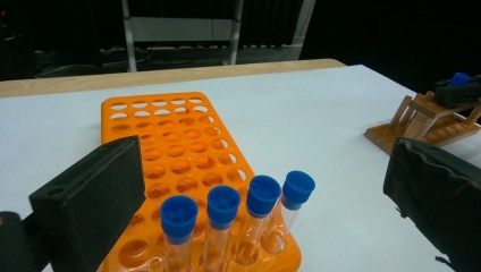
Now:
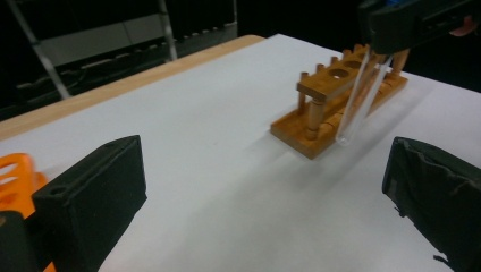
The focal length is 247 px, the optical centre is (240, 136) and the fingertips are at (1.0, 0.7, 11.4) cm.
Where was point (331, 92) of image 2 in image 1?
[440, 112]
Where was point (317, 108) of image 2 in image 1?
[418, 123]
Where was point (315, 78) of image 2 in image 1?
[425, 100]
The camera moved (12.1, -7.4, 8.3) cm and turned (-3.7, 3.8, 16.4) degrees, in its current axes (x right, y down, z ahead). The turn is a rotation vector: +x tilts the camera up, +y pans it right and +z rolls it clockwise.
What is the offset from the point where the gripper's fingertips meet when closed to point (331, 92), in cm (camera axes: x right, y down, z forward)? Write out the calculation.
Same point in image 1: (440, 112)
Lens distortion: small
Corrected for the turn = (440, 112) rotated by (3.7, -3.8, -16.4) degrees = (401, 46)
Disparity in x = 401 - 331 = 70 px
Pixels from centre = 401 - 240 = 161 px
Depth = (focal length * move right - pixels from centre * move ahead) / disparity = (247 * 12.1 - 161 * 8.3) / 70 = (2988.7 - 1336.3) / 70 = 1652.4 / 70 = 23.6 cm
Right of the camera = (x - centre x) * depth / focal length = (331 - 240) * 23.6 / 247 = 8.7 cm
Down from the camera = (y - centre y) * depth / focal length = (92 - 136) * 23.6 / 247 = -4.2 cm
Offset = (right, down, depth) - fingertips = (8.7, -4.2, 23.6) - (1.0, 0.7, 11.4) = (7.7, -4.9, 12.2) cm
Would closing now pinch that exact spot? no
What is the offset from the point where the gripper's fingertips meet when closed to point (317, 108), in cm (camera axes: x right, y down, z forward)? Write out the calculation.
Same point in image 1: (418, 123)
Lens distortion: small
Corrected for the turn = (418, 123) rotated by (3.7, -3.8, -16.4) degrees = (384, 62)
Disparity in x = 384 - 317 = 67 px
Pixels from centre = 384 - 240 = 144 px
Depth = (focal length * move right - pixels from centre * move ahead) / disparity = (247 * 12.1 - 144 * 8.3) / 67 = (2988.7 - 1195.2) / 67 = 1793.5 / 67 = 26.8 cm
Right of the camera = (x - centre x) * depth / focal length = (317 - 240) * 26.8 / 247 = 8.4 cm
Down from the camera = (y - centre y) * depth / focal length = (108 - 136) * 26.8 / 247 = -3.0 cm
Offset = (right, down, depth) - fingertips = (8.4, -3.0, 26.8) - (1.0, 0.7, 11.4) = (7.4, -3.7, 15.4) cm
Would closing now pinch that exact spot? no
